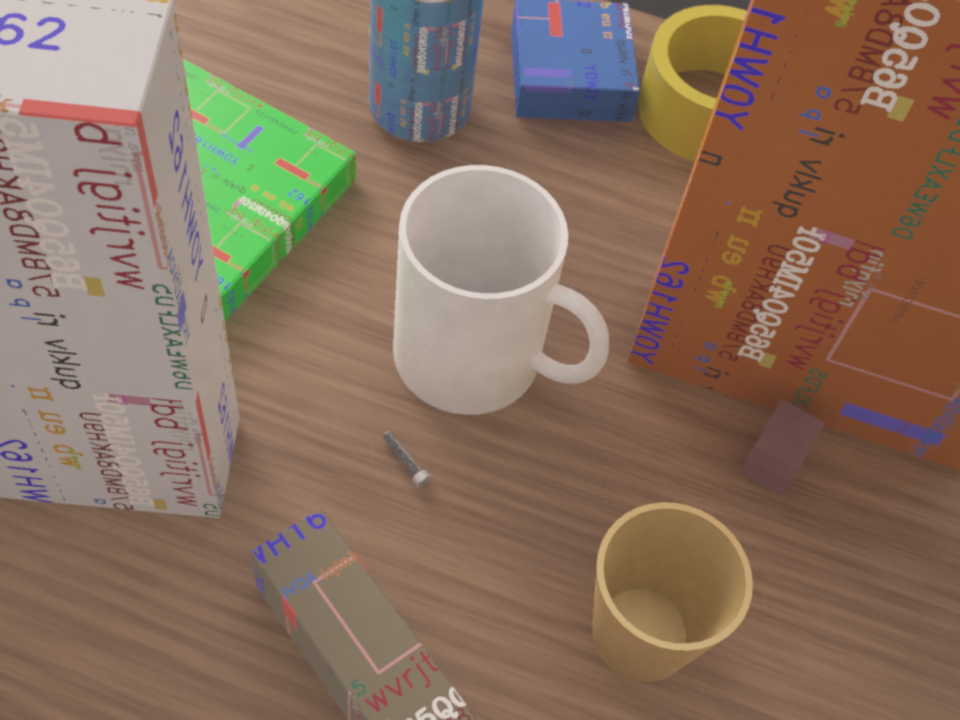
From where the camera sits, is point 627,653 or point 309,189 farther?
point 309,189

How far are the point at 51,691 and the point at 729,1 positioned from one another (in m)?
1.749

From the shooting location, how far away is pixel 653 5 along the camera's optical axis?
201.7 cm

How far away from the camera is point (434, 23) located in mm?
696

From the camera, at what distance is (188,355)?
0.510 metres

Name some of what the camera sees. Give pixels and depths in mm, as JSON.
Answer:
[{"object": "mug", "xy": [485, 255], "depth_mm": 689}, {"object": "box", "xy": [574, 60], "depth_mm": 793}]

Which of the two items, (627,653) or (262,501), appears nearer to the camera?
(627,653)

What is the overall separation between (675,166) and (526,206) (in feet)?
0.610

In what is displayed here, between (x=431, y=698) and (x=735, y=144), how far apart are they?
0.919ft

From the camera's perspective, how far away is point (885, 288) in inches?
23.21

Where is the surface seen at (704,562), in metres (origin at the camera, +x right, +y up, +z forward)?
(0.107, -0.097, 0.590)

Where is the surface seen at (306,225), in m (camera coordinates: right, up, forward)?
(-0.103, 0.080, 0.732)

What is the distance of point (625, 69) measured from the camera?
793 mm

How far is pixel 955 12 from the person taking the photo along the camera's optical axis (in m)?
0.459

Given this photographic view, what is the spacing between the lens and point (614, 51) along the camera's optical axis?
80.1 centimetres

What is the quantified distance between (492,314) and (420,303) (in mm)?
38

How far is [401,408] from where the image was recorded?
0.679 metres

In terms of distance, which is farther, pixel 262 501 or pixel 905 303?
pixel 262 501
